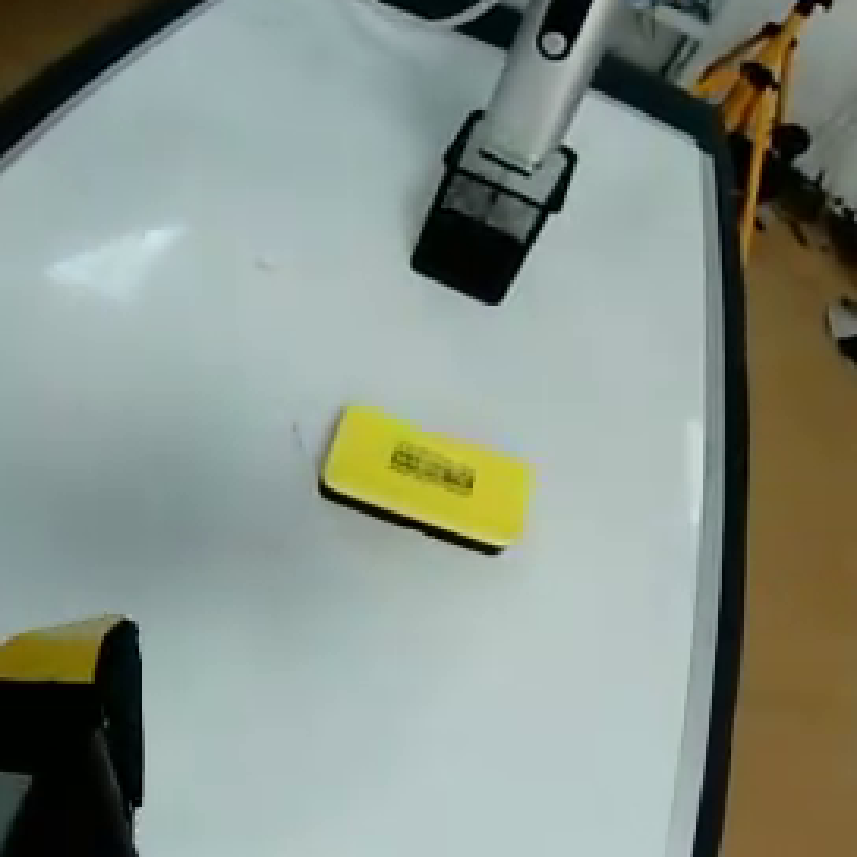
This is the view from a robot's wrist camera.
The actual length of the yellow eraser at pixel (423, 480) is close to 0.106 metres.
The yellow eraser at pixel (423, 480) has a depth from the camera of 0.340 metres.
